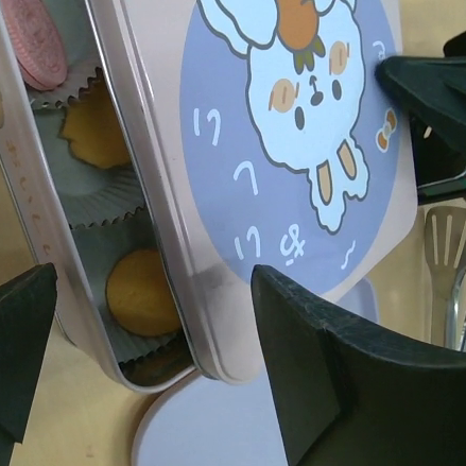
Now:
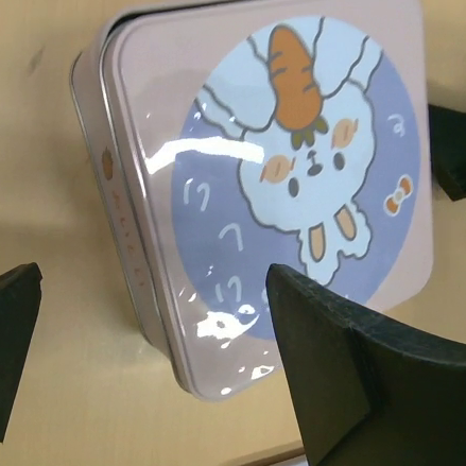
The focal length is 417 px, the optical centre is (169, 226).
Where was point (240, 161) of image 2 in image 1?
moved
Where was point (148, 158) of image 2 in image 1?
moved
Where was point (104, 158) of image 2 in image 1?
moved
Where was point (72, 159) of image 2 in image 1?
out of view
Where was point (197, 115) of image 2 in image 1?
moved
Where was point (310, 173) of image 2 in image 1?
moved
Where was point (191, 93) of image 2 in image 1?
moved
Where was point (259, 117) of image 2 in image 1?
moved
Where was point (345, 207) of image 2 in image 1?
moved
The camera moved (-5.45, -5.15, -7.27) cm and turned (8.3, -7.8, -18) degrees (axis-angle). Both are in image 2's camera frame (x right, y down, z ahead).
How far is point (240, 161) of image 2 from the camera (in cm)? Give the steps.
In image 1: it moved, so can't triangulate
Depth by eye ≈ 18.3 cm
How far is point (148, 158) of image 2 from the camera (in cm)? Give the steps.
In image 1: it moved, so can't triangulate
Depth by eye ≈ 16.6 cm
